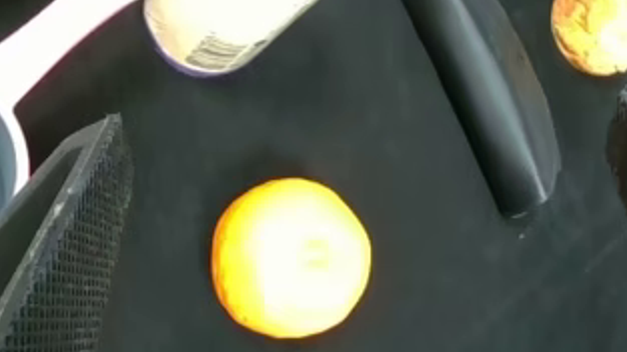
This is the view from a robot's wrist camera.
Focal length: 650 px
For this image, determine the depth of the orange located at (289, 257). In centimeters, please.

about 28.4 cm

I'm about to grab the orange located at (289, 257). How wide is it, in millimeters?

about 74 mm

